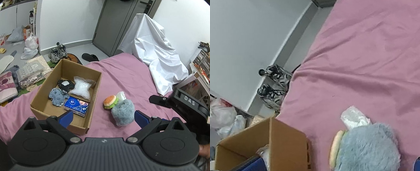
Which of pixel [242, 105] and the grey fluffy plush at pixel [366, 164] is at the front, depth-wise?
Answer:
The grey fluffy plush at pixel [366, 164] is in front.
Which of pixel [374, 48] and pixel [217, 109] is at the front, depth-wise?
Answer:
Pixel [374, 48] is in front.
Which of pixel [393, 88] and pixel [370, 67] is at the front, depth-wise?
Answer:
Pixel [393, 88] is in front.
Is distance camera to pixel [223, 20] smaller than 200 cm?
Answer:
yep
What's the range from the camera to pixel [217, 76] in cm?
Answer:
It's about 120.4 cm away.
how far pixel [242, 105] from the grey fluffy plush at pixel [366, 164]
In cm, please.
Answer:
Roughly 120.9 cm.
